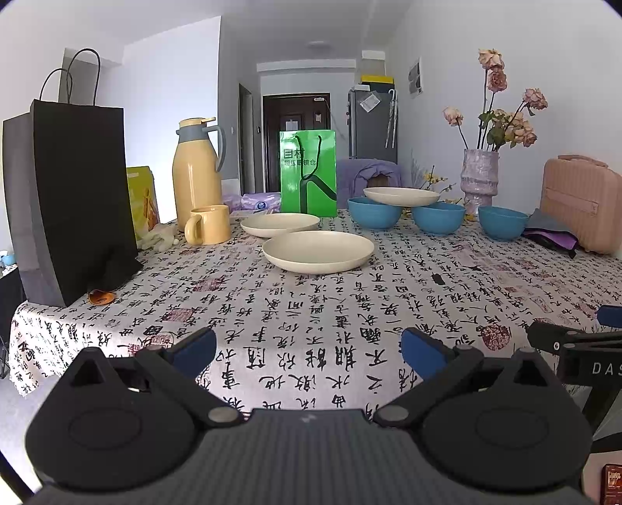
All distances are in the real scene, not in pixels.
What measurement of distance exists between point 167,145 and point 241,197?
100.02 inches

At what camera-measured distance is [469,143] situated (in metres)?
1.473

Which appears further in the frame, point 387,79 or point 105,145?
point 387,79

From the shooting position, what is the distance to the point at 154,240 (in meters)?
0.605

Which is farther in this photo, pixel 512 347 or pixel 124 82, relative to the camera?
pixel 124 82

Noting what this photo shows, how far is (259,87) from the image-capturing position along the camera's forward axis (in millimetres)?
4455

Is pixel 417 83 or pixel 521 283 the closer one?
pixel 521 283

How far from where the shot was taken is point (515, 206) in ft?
3.479

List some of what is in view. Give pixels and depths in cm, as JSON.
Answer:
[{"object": "green bag", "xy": [309, 173], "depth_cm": 84.8}, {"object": "black paper bag", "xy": [74, 198], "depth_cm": 34.6}, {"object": "yellow thermos", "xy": [196, 175], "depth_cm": 69.4}, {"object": "yellow mug", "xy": [208, 230], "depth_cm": 61.1}]

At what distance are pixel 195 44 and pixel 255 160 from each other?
2.316 metres

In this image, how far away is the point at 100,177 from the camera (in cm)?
41.2

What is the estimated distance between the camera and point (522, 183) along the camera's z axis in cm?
98.4

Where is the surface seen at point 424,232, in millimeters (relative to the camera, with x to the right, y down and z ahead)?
(288, -67, 692)

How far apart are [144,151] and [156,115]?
440 millimetres

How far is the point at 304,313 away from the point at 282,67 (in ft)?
16.398

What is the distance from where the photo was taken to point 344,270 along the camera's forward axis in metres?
0.449

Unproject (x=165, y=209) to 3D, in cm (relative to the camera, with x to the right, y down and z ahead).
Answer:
(-165.9, -57.0, 301.2)

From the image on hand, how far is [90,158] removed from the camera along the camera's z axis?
376 mm
